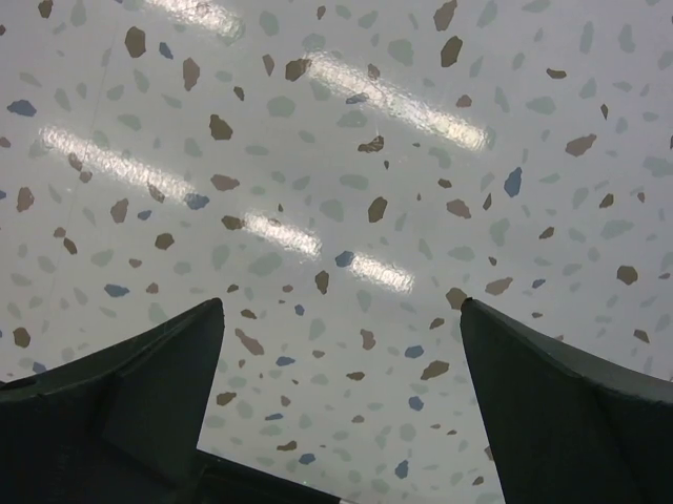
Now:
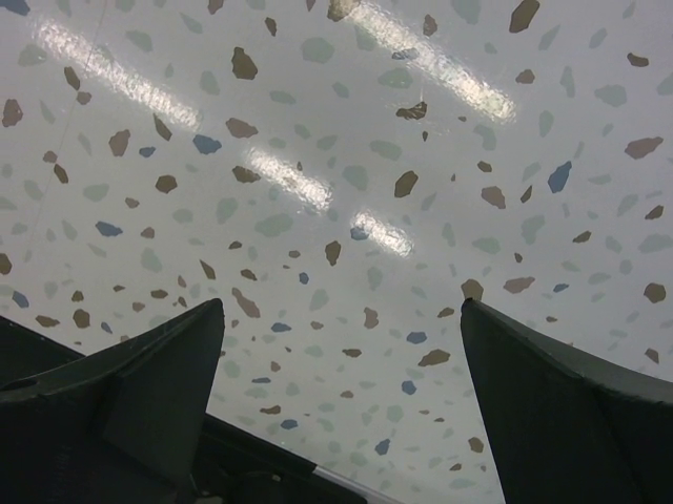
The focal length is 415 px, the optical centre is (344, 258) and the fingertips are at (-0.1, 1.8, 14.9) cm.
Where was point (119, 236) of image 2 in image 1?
[126, 296]
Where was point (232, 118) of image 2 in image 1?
[216, 174]
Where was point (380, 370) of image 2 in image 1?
[385, 389]
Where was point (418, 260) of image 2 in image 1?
[401, 277]
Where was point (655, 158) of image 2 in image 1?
[594, 152]
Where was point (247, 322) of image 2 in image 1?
[253, 361]
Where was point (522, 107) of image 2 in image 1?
[466, 127]
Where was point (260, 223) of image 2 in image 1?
[252, 264]
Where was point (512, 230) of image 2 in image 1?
[481, 236]
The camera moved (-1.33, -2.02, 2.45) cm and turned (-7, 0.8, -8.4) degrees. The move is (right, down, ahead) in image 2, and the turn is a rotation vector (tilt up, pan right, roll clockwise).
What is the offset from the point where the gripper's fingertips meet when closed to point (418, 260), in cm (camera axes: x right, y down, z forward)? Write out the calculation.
Match in image 1: (401, 277)
Lens distortion: small
Without the rotation = (401, 277) rotated by (7, -0.8, 8.4) degrees = (395, 234)
Shift in y = 234 - 260 = -26 px
Pixels from centre = 234 - 258 = -24 px
Depth = (focal length × move down - pixels from centre × move ahead) / shift = (415 × (-2.02) - (-24) × 2.45) / (-26) = (-838.3 - (-58.8)) / (-26) = -779.5 / (-26) = 30.0 cm
Right of the camera = (x - centre x) × depth / focal length = (418 - 344) × 30.0 / 415 = 5.3 cm
Down from the camera = (y - centre y) × depth / focal length = (260 - 258) × 30.0 / 415 = 0.1 cm
From the fingertips = (right, down, depth) - fingertips = (5.3, 0.1, 30.0) - (-0.1, 1.8, 14.9) = (5.4, -1.7, 15.1) cm
Is that point where the fingertips would close? no
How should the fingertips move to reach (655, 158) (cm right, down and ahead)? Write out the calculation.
Match in image 1: (594, 152)
Lens distortion: small
Without the rotation = (594, 152) rotated by (7, -0.8, 8.4) degrees = (611, 136)
Shift in x = 611 - 655 = -44 px
Pixels from centre = 611 - 344 = 267 px
Depth = (focal length × move right - pixels from centre × move ahead) / shift = (415 × (-1.33) - 267 × 2.45) / (-44) = (-551.95 - 654.15) / (-44) = -1206.1 / (-44) = 27.4 cm
Right of the camera ≈ 20.8 cm
Down from the camera ≈ -6.8 cm
From the fingertips = (right, down, depth) - fingertips = (20.8, -6.8, 27.4) - (-0.1, 1.8, 14.9) = (20.9, -8.6, 12.5) cm
Is that point where the fingertips would close? no
